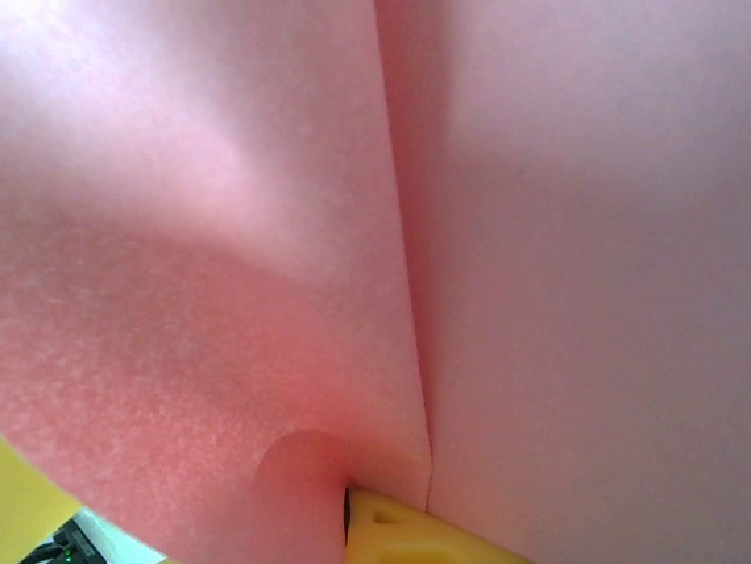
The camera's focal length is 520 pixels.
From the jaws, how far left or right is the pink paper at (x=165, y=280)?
Left by 0.020 m
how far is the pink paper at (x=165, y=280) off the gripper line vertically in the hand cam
Up by 0.052 m
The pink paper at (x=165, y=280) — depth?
0.058 m
